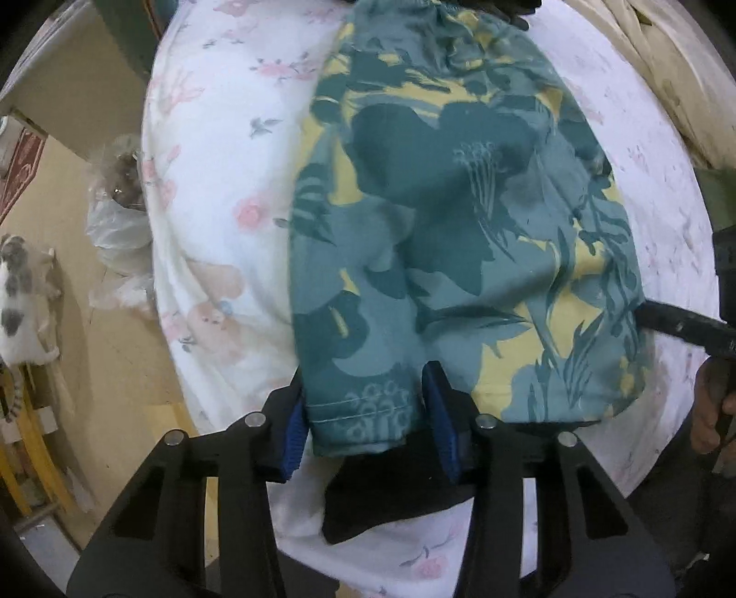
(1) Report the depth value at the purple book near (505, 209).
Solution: I can't find the purple book in this picture.
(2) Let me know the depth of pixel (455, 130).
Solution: 12.4cm.
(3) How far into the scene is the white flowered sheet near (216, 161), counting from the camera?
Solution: 14.8cm.
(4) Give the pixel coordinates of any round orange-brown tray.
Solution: I can't spot any round orange-brown tray.
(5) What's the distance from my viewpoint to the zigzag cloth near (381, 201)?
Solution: I can't see the zigzag cloth here.
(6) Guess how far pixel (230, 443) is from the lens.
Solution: 6.4cm.
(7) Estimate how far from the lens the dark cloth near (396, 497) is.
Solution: 10.7cm.
